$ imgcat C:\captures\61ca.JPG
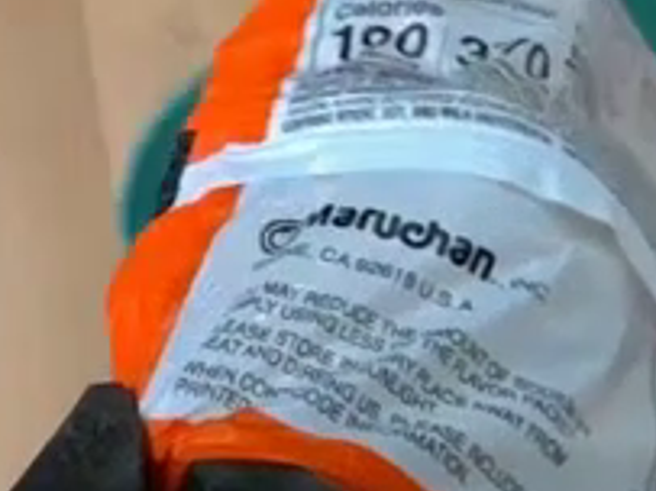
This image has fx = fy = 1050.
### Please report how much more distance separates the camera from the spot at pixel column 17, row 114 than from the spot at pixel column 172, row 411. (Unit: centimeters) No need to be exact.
33

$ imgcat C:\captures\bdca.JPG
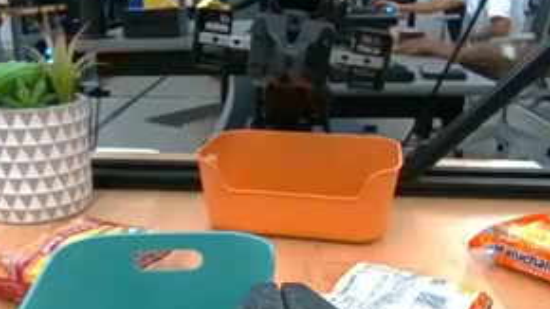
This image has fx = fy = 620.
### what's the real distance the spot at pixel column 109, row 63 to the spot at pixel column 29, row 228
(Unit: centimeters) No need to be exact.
58

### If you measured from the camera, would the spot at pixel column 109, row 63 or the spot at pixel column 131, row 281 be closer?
spot at pixel column 131, row 281

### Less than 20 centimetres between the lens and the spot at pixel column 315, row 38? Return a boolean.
False

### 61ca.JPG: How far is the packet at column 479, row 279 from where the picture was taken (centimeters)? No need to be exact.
11

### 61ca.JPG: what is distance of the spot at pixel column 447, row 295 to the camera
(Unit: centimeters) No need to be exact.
11

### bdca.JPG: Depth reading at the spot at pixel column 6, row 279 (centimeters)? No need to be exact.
47

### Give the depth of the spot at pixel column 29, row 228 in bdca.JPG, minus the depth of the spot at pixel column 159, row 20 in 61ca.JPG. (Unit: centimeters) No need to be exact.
24

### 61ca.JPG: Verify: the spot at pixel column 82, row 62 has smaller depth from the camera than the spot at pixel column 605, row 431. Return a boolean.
False

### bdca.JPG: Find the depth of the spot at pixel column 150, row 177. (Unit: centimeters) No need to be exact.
78

